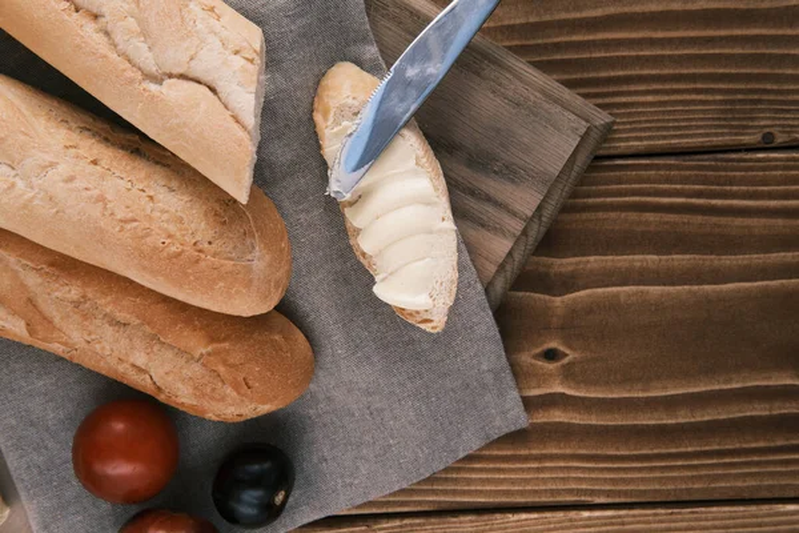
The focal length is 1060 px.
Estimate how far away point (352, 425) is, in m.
0.506
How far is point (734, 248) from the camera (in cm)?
51.3
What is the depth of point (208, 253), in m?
0.439
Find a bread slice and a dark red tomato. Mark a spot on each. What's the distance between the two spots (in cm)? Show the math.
Bread slice: pixel (348, 108), depth ≈ 46.1 cm
Dark red tomato: pixel (125, 451), depth ≈ 47.1 cm
Gap in the image plane ≈ 18.1 cm
Depth gap = 47.1 - 46.1 = 1.0 cm
Total distance = sqrt(gap in the image plane^2 + depth gap^2) = sqrt(18.1^2 + 1.0^2) = 18.1 cm
